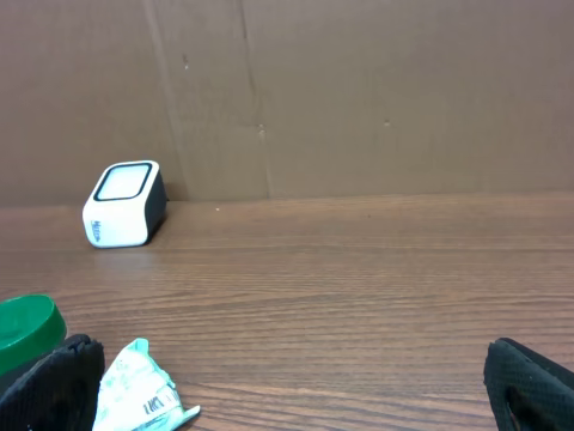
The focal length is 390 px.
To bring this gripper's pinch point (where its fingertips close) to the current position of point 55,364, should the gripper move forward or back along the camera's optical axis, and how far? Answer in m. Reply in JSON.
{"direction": "back", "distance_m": 0.017}

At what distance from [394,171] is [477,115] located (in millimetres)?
142

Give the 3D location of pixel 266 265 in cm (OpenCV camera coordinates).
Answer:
(-2.5, 6.1, 47.7)

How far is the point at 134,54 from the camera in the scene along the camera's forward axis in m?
0.60

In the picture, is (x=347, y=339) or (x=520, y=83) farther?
(x=520, y=83)

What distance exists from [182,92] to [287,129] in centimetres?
17.5

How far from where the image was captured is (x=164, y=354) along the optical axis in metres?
0.36

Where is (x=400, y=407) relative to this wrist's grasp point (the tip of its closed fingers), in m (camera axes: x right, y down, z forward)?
(0.079, 0.106, 0.185)

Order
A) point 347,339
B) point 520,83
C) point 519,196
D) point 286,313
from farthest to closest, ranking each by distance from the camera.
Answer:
point 519,196, point 520,83, point 286,313, point 347,339

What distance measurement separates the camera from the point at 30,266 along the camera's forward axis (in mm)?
542

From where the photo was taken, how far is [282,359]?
336mm

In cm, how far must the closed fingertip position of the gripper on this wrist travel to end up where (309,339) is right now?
27.1

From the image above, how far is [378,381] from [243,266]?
22.8 centimetres

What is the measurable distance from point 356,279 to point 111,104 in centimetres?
49.6

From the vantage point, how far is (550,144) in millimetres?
540

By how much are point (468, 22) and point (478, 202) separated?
0.811 ft

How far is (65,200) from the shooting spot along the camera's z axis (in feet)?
2.48

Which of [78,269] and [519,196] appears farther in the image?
[519,196]

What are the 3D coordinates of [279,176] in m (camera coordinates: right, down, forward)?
(-0.012, -0.064, 0.645)

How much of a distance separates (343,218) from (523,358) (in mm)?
486

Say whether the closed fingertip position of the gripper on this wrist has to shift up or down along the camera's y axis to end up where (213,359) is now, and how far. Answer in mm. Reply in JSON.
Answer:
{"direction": "down", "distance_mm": 93}

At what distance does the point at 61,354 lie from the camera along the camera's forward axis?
0.08 meters

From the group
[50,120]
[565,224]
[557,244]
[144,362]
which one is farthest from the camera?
[50,120]

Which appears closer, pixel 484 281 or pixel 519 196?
pixel 484 281

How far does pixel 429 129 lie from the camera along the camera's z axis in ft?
1.85

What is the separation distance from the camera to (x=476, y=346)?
321 mm

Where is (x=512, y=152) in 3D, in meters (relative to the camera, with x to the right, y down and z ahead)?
(0.332, -0.092, 0.555)
